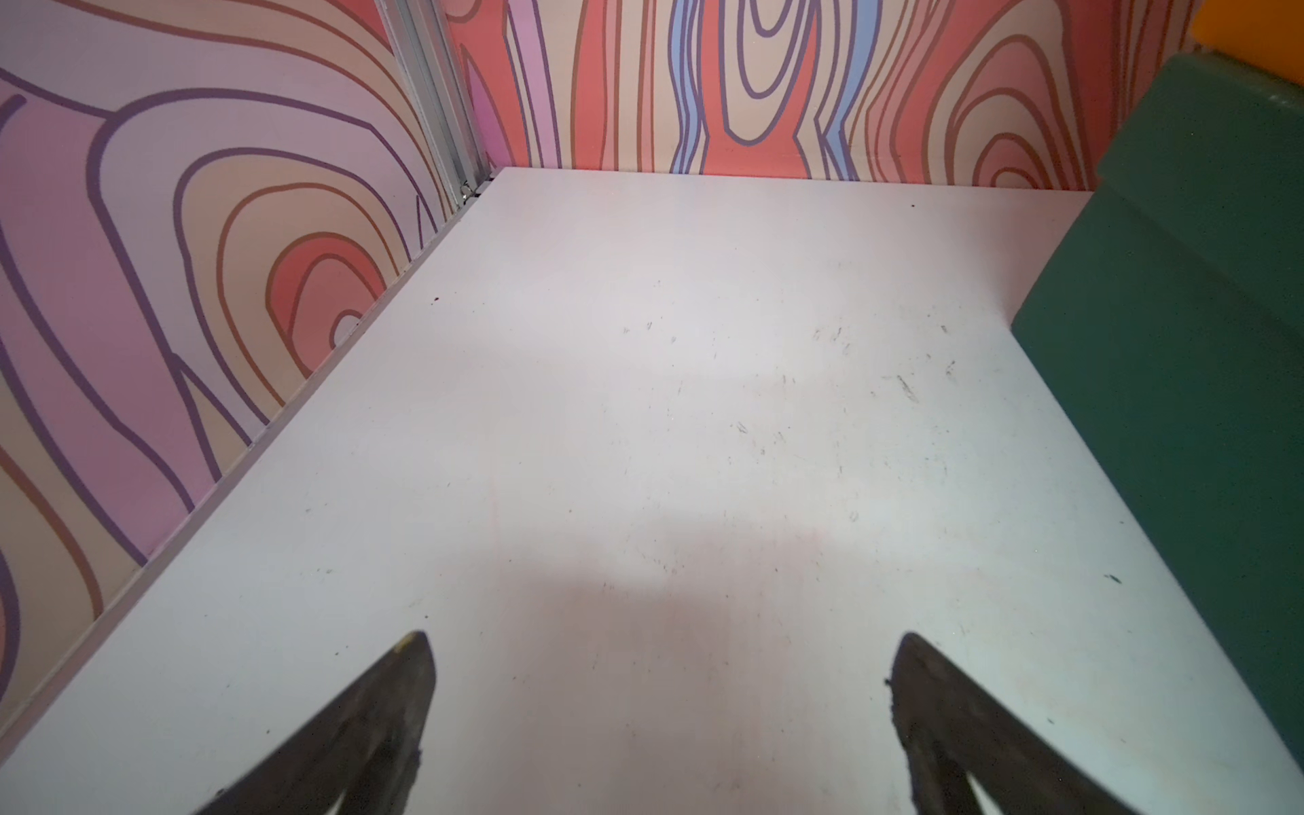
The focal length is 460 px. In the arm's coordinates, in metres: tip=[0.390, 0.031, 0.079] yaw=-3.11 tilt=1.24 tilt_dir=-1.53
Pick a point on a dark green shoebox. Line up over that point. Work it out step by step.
Dark green shoebox: pixel (1161, 315)
Where the gripper would land: (659, 731)
Offset right in the image ≈ 0.185 m
Offset up in the image ≈ 0.107 m
Image right, in the arm's axes = (cos(yaw), sin(yaw)) = (cos(-3.11), sin(-3.11)) = (-1.000, -0.032)
Image up, in the arm's axes = (-sin(yaw), cos(yaw)) = (0.032, -1.000)
Move = offset right · image right + offset up · image up = 0.185 · (-1.000, -0.032) + 0.107 · (0.032, -1.000) = (-0.182, -0.113) m
New position = tip + move = (0.390, 0.031) + (-0.182, -0.113) = (0.208, -0.082) m
Distance to move = √((-0.182)² + (-0.113)²) = 0.214 m
Lined up already (within 0.02 m)? 0.214 ≥ 0.02, so no
